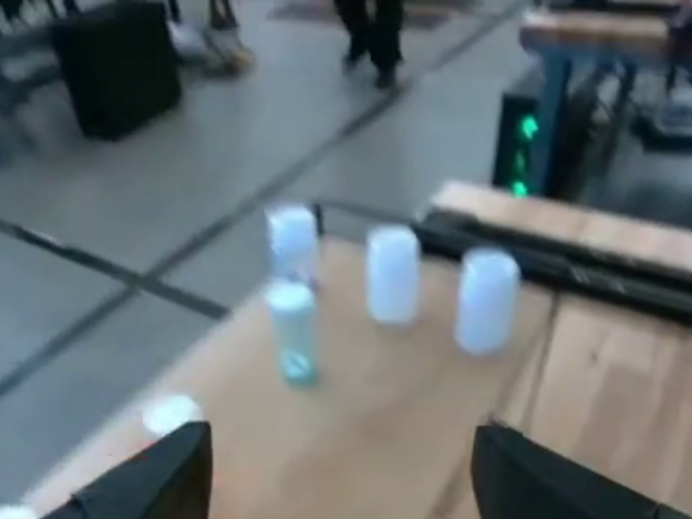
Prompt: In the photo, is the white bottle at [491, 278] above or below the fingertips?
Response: above

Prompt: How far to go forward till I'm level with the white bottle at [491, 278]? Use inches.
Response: 10.5

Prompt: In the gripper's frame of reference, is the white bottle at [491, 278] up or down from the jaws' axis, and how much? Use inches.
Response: down: 1.3

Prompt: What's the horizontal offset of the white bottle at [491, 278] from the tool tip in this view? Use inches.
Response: right: 4.1

